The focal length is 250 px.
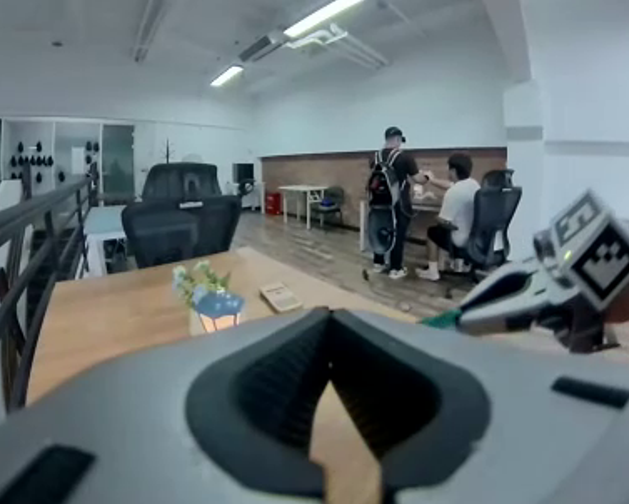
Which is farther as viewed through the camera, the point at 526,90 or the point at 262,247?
the point at 262,247

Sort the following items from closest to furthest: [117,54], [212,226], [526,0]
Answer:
1. [212,226]
2. [526,0]
3. [117,54]

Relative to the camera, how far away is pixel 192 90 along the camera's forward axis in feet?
14.41

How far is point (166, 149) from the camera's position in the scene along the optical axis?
14.870 feet

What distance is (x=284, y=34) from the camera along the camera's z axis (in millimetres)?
2305

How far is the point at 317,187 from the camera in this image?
4359mm

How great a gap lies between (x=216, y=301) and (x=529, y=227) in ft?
10.63

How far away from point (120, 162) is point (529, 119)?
23.009ft

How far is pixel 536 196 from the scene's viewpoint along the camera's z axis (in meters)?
2.17

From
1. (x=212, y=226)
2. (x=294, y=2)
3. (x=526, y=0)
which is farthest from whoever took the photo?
(x=294, y=2)

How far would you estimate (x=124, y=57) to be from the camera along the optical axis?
3263 millimetres

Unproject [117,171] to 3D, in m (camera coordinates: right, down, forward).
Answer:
(-4.268, -1.479, 4.481)

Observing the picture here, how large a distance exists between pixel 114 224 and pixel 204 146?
13.406 feet

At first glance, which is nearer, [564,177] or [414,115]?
[564,177]

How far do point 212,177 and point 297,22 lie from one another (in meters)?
2.41

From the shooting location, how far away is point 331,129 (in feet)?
13.06

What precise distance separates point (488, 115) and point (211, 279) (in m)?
3.36

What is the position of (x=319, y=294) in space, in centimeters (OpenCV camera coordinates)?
(1.5, 13.0, 78.3)

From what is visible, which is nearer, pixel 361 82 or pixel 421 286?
pixel 421 286

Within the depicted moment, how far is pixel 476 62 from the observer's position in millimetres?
2138

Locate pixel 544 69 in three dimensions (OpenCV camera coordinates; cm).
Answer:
(250.3, -178.0, 158.2)

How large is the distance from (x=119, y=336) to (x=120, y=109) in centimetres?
544.1

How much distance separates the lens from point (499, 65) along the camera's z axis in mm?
1981
